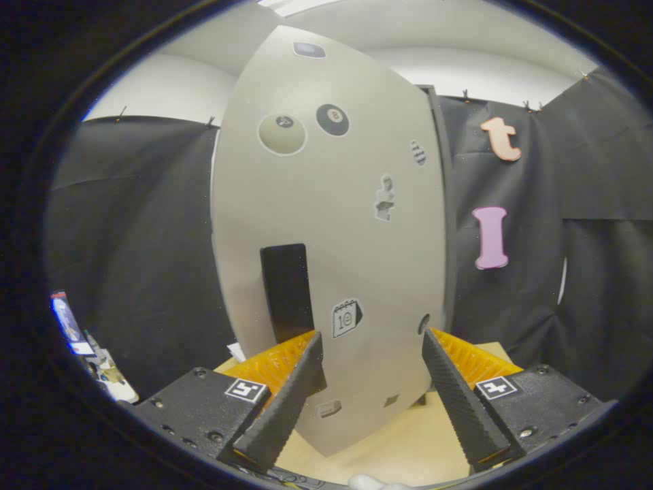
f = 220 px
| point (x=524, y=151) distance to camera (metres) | 0.573 |
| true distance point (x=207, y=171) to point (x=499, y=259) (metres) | 1.485 |
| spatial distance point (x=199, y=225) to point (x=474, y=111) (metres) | 1.475 |
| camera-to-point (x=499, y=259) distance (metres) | 0.698 |
